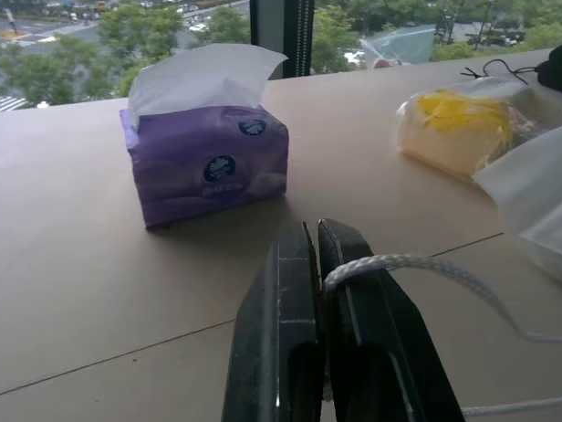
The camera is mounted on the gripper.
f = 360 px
the spot at (x=482, y=152)–the purple tissue box seen at (x=205, y=157) distance (centimeters): 24.3
measured distance the spot at (x=253, y=334) to the spot at (x=96, y=232) (centimeters): 23.6
depth reading for the spot at (x=253, y=334) (centimeters): 6.0
camera depth of the purple tissue box seen at (x=205, y=157) (centimeters): 25.8
